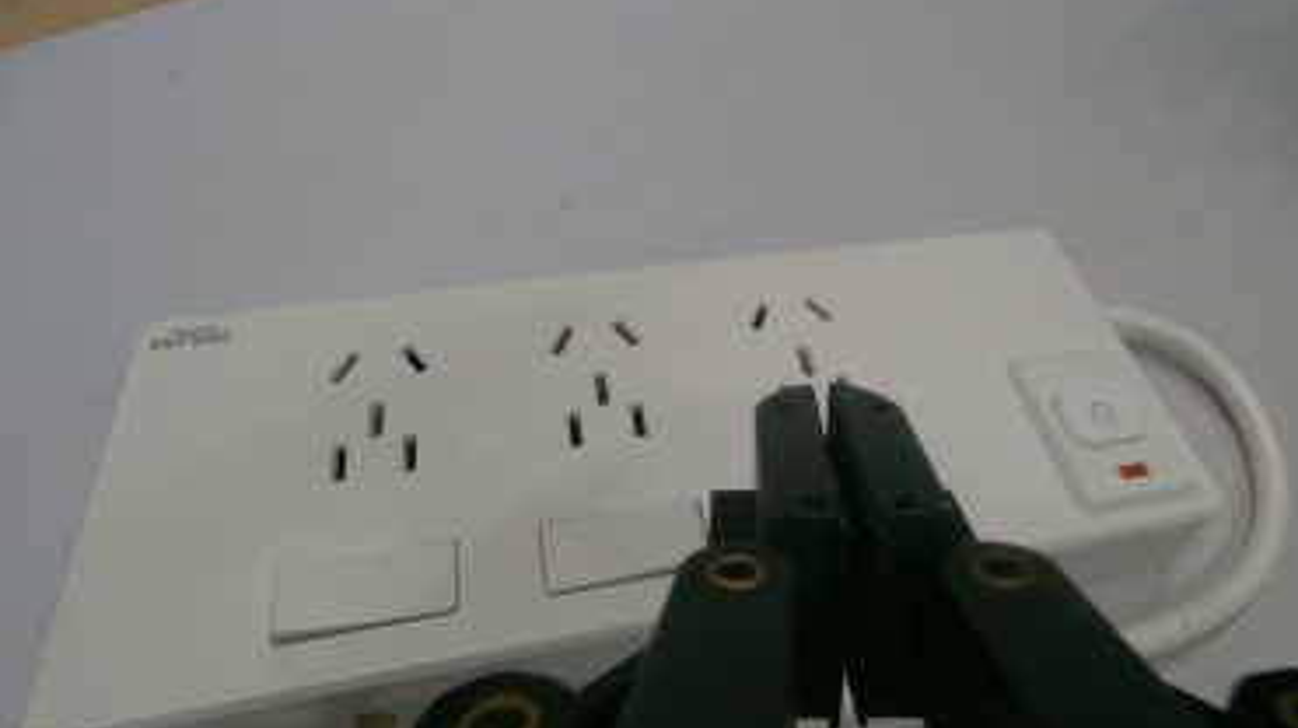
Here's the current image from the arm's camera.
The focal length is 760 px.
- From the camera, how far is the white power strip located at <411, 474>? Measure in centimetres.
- 14.2 centimetres
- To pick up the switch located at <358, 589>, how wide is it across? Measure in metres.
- 0.013 metres
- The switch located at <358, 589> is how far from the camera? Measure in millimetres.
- 127 millimetres
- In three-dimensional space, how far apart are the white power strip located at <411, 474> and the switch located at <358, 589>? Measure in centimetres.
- 2.3 centimetres
